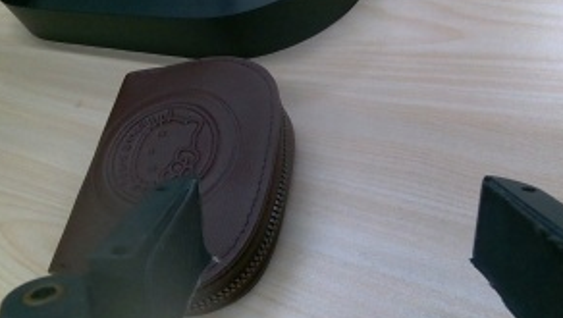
Okay, how far behind the brown pouch located at [184, 155] does point [18, 130] sit? 94mm
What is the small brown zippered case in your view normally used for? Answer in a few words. Holding money or small items
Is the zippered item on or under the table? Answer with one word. On
Which sits further from the lens, point [43, 159] or point [180, 137]? point [43, 159]
how much behind point [398, 270] is point [446, 12] 72mm
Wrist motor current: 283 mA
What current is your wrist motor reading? My wrist motor current is 283 mA.
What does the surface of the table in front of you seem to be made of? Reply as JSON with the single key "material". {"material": "wood"}
